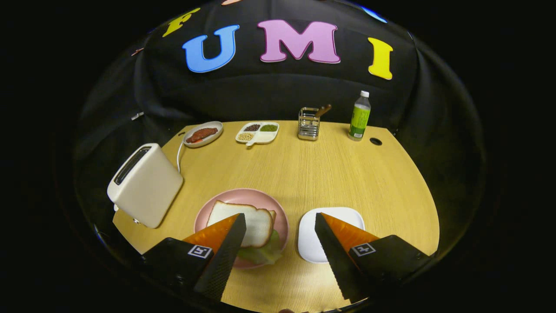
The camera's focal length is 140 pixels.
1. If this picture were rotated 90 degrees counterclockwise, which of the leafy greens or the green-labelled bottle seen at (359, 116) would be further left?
The green-labelled bottle
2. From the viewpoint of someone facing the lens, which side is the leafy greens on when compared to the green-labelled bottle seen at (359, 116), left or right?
Right
